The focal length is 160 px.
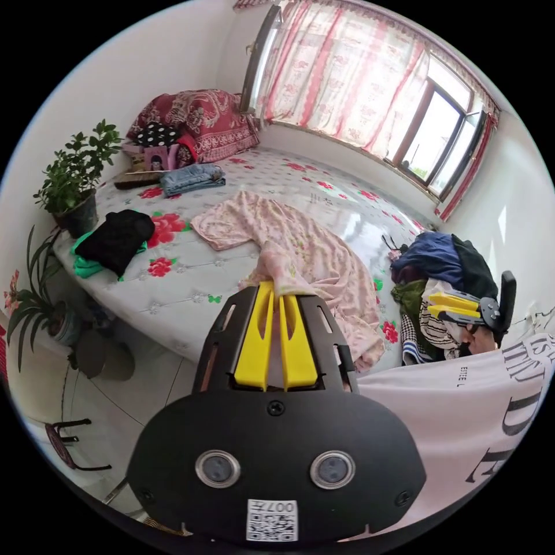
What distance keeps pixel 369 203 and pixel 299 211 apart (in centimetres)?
93.2

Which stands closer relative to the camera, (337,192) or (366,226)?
(366,226)

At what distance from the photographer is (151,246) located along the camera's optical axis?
44.9cm

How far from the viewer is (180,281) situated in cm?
40.8

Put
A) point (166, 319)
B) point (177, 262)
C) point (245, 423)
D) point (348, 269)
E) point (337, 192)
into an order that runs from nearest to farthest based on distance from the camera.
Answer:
point (245, 423), point (166, 319), point (177, 262), point (348, 269), point (337, 192)

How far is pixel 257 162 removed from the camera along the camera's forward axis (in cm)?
118.2

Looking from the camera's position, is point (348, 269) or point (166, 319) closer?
point (166, 319)

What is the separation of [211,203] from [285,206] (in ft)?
1.15

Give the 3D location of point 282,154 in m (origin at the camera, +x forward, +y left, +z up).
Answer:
(1.507, -0.043, 1.443)

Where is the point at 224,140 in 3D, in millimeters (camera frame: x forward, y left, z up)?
(1026, 465, 1200)

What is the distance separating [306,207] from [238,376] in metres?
0.91

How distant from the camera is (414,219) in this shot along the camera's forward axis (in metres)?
1.52

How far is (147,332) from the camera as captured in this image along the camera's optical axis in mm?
326

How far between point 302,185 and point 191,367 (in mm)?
1526

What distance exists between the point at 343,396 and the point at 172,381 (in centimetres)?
127.6

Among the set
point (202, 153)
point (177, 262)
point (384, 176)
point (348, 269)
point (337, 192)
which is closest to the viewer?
point (177, 262)

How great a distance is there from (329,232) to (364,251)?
7.80 inches

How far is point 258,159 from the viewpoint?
124.6cm

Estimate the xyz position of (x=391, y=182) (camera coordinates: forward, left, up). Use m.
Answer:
(1.470, -1.368, 1.207)

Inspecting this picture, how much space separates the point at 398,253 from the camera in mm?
764

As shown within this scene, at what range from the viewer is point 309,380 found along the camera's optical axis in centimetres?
6.1

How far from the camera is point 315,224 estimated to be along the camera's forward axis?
2.375 ft
